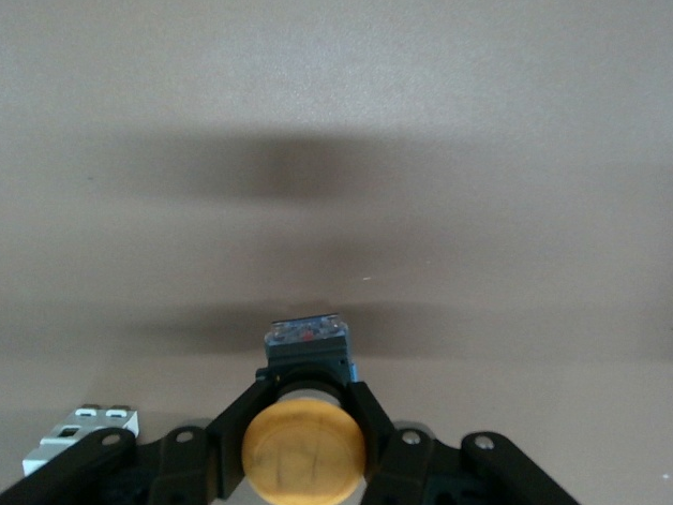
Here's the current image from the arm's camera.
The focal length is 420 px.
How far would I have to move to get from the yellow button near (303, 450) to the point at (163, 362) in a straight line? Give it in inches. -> Best guess: 5.4 in.
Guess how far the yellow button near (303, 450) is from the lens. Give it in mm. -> I'd estimate 123 mm.
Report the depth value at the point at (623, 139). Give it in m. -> It's 0.200 m away.
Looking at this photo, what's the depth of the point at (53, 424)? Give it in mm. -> The point at (53, 424) sits about 237 mm away.
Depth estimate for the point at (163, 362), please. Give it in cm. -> 22.9 cm from the camera.
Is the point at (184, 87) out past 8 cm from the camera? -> yep
